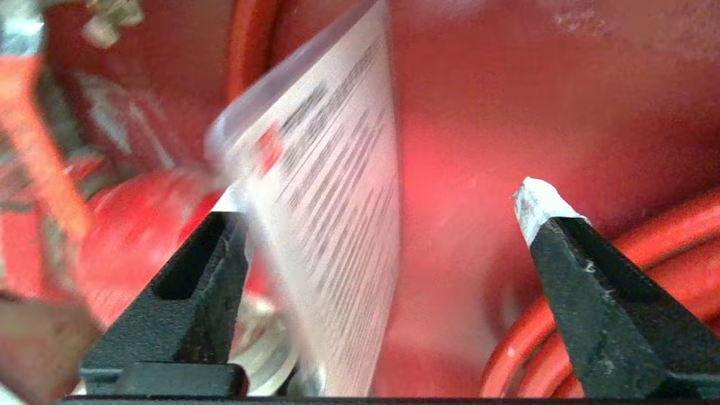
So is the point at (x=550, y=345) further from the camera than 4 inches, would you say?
yes
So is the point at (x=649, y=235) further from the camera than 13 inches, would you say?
no
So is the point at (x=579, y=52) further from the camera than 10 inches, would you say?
no
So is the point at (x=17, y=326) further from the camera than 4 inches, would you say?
yes
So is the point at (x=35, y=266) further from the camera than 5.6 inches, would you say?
yes
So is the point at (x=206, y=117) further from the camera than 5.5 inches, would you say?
yes
